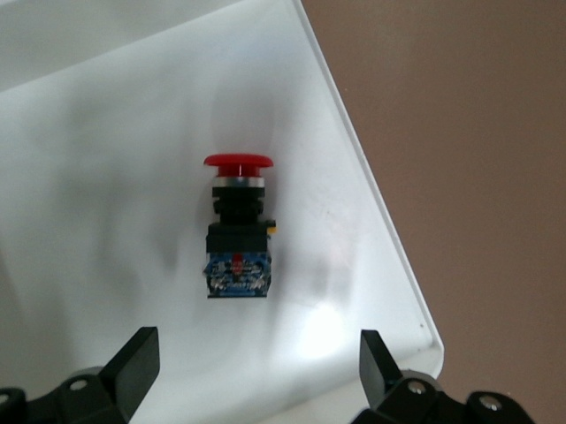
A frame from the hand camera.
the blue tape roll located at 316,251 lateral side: Not in frame.
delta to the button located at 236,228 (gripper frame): Left 2 cm, up 5 cm, forward 3 cm.
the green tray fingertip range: No green tray in this image.
